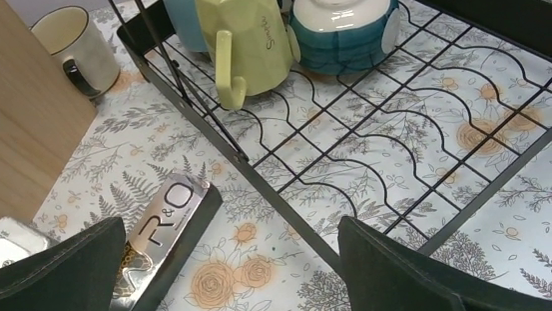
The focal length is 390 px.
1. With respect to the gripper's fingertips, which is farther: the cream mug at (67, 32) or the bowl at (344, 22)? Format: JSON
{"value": "cream mug"}
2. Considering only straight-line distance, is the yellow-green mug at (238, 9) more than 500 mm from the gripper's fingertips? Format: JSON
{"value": false}
